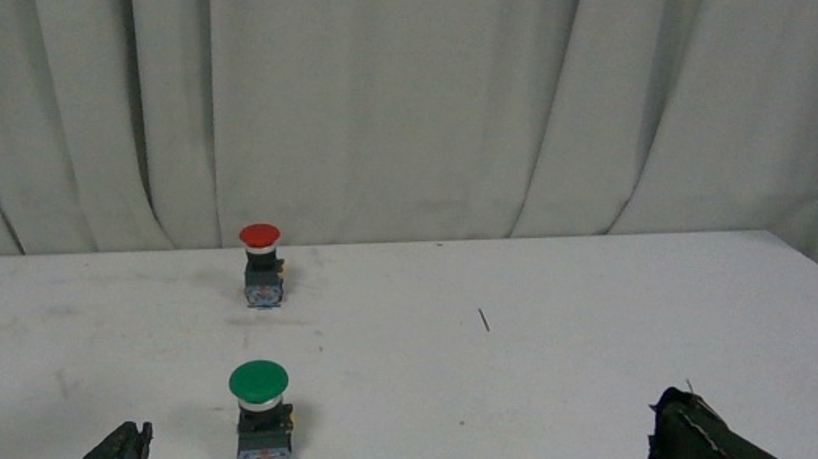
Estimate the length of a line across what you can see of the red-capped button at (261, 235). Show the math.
True size ≈ 3.7 cm
Edge pixels: (240, 235), (279, 235)
Apparent size = 279 - 240 = 39 px
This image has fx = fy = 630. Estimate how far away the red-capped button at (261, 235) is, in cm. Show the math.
Depth = focal length * true size / apparent size = 630 * 3.7 / 39 = 59.8 cm
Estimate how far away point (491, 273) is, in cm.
66.1
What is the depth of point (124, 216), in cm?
67.9
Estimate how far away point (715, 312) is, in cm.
59.3
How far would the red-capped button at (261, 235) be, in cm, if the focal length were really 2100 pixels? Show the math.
Depth = focal length * true size / apparent size = 2100 * 3.7 / 39 = 199.2 cm
